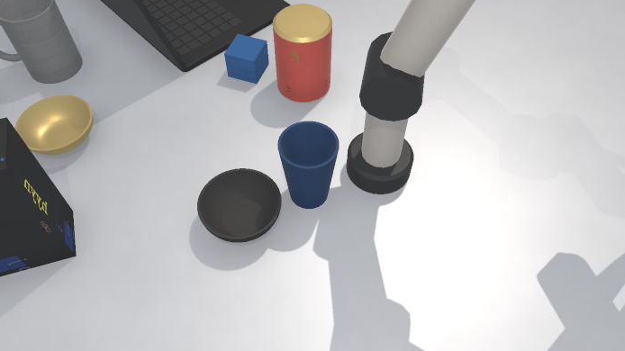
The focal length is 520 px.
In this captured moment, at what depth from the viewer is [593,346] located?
512 mm

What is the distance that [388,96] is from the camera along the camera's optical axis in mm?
494

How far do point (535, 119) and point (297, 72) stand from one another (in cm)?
32.2

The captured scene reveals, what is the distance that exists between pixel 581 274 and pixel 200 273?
1.347 ft

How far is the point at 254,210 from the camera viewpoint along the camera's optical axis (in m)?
0.601

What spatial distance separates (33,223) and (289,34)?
34.6 centimetres

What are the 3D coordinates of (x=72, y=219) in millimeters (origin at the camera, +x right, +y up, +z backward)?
(-275, -50, -594)

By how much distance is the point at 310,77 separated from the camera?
66.7 centimetres

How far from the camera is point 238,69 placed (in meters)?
0.717

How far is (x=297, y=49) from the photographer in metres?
0.629

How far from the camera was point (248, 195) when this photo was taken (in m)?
0.609

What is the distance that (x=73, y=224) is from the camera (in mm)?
591

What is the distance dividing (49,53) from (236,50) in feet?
0.811

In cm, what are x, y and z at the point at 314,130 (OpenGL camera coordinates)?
(0.2, 5.0, -57.0)
